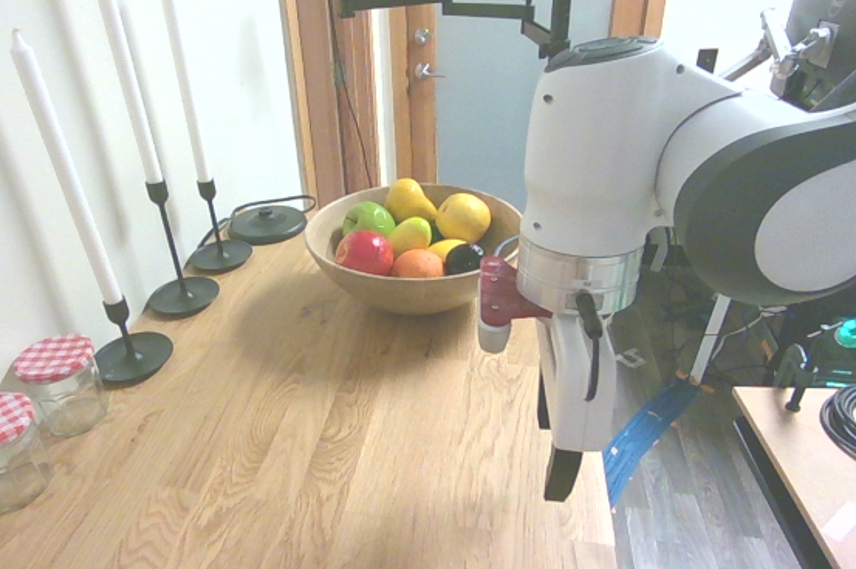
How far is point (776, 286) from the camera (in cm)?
31.5
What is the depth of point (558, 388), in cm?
40.3
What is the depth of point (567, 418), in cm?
40.0
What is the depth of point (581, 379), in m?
0.390
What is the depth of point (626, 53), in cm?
35.9
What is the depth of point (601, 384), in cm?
38.8
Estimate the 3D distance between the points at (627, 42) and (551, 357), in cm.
21.7
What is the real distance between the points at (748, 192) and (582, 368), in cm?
14.3
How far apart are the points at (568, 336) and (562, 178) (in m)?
0.105
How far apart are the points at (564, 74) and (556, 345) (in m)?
0.177
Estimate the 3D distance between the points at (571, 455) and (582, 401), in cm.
9.2
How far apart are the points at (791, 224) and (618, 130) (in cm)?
11.0
